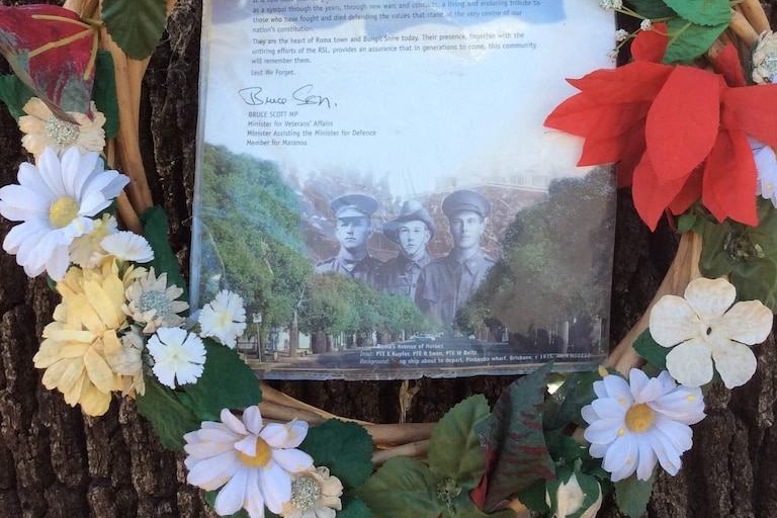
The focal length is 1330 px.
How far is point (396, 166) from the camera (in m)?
0.705
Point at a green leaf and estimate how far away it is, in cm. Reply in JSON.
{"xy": [516, 438], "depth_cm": 66.2}
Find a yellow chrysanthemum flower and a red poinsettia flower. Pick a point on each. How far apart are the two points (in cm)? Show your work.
Yellow chrysanthemum flower: at (86, 339), depth: about 66.1 cm
Red poinsettia flower: at (687, 130), depth: about 64.5 cm
Offset across the image: about 31.3 cm
Depth offset = 66.1 - 64.5 = 1.6 cm
Distance = sqrt(offset across the image^2 + depth offset^2) = sqrt(31.3^2 + 1.6^2) = 31.3 cm
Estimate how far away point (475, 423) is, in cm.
67.0
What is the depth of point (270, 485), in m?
0.659
